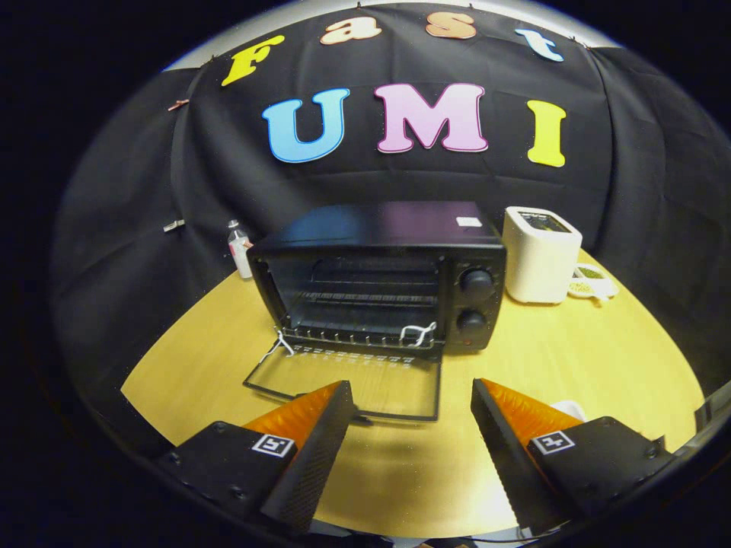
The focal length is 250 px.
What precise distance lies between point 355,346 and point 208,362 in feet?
0.984

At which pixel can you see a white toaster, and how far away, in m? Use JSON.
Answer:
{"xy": [541, 255], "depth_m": 0.341}

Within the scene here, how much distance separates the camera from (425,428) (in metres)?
0.229

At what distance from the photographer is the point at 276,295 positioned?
0.360 meters

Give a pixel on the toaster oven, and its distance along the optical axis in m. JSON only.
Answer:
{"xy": [379, 278], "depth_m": 0.442}

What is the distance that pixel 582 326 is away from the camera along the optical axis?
30.6 cm

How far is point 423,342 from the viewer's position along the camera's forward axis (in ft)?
1.054

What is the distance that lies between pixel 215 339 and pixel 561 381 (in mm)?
625

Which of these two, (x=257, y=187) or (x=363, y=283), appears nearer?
(x=363, y=283)

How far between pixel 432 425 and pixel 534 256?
339mm

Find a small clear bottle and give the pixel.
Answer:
(240, 250)

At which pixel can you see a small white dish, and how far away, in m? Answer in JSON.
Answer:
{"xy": [591, 283], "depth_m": 0.378}

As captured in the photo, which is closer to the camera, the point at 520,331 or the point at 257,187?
the point at 520,331

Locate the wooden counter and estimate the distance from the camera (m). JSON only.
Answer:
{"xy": [585, 365], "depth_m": 0.235}

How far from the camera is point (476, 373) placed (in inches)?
11.40

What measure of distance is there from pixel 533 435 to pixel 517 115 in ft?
3.066

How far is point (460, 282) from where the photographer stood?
0.866ft

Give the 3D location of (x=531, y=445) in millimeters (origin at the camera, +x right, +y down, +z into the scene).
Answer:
(56, 71, 52)

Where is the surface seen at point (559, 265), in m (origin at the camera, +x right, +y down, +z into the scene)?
(0.330, -0.022, 0.335)

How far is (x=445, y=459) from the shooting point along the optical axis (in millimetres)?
183

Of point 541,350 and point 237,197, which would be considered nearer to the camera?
point 541,350

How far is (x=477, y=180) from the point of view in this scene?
2.279ft
